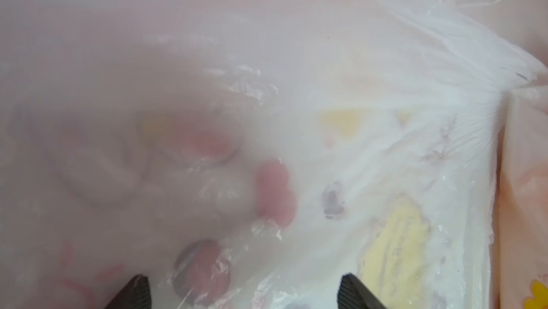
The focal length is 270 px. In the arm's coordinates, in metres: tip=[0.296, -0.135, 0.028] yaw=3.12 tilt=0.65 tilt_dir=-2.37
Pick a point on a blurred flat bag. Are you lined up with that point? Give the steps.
Blurred flat bag: pixel (396, 154)
Spot straight below the gripper: (222, 270)
Error right in the image ≈ 0.109 m
Error up in the image ≈ 0.040 m
Image right, in the arm's axes = (cos(yaw), sin(yaw)) = (cos(3.12), sin(3.12)) = (-1.000, 0.022)
Image up, in the arm's axes = (-sin(yaw), cos(yaw)) = (-0.022, -1.000)
Move = error right × image right + error up × image up = 0.109 × (-1.000, 0.022) + 0.040 × (-0.022, -1.000) = (-0.110, -0.038) m
New position = tip + move = (0.296, -0.135) + (-0.110, -0.038) = (0.186, -0.173) m
Length of the move = √((-0.110)² + (-0.038)²) = 0.116 m
Lined up (within 0.02 m)? 0.116 ≥ 0.02, so no
